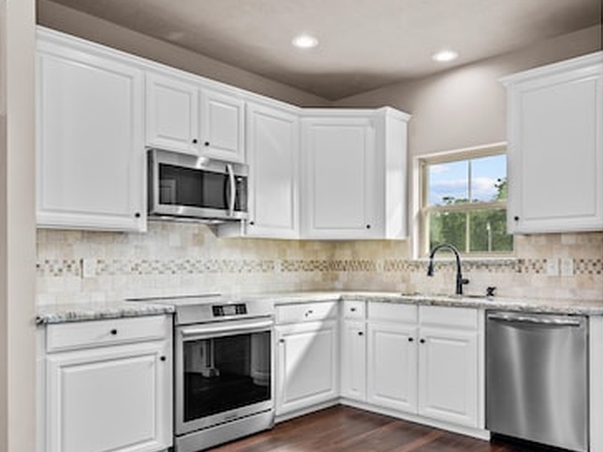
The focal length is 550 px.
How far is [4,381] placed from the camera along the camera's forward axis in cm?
256

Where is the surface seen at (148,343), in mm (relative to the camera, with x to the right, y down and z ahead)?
(-849, 657, 3048)

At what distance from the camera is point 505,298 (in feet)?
12.6

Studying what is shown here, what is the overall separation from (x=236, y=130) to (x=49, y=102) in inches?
51.4

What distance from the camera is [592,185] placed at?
323 centimetres

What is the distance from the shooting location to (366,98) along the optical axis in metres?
5.16

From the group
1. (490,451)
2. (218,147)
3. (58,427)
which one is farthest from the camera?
(218,147)

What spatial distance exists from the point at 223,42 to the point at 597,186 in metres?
2.67

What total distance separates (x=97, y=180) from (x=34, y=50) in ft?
2.39

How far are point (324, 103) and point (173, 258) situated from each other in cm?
237

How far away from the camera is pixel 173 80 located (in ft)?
11.8

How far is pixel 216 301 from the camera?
3405 millimetres

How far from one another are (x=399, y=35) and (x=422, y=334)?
208 centimetres

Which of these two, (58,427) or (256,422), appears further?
(256,422)

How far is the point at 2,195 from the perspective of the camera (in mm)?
2635

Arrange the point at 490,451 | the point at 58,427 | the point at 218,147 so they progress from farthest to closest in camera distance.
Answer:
the point at 218,147 > the point at 490,451 > the point at 58,427

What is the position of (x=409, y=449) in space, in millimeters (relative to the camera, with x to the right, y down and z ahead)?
(659, 1364, 3249)

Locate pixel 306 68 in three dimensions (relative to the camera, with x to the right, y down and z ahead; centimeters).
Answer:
(5, -128, 462)

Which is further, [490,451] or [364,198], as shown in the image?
[364,198]

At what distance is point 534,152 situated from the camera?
353cm

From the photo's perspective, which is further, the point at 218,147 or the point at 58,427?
the point at 218,147

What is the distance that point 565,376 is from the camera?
309cm

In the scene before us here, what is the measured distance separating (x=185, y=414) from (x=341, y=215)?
2068mm
